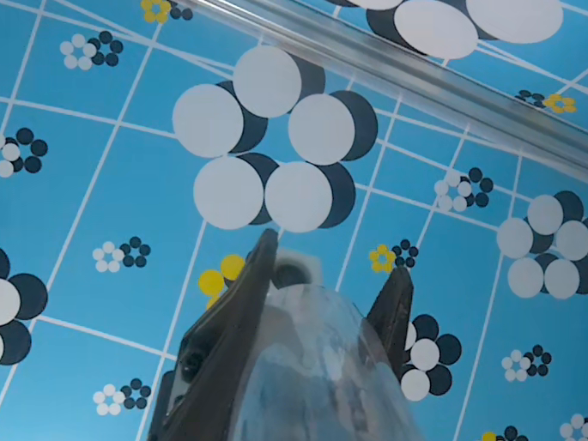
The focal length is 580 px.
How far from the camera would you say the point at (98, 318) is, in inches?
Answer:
Approx. 26.3 inches.
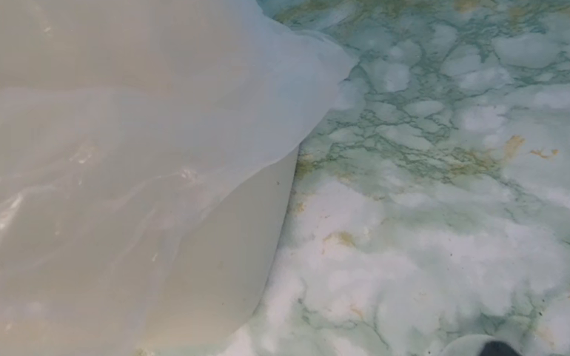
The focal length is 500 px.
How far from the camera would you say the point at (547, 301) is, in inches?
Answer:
Approx. 11.8 inches.
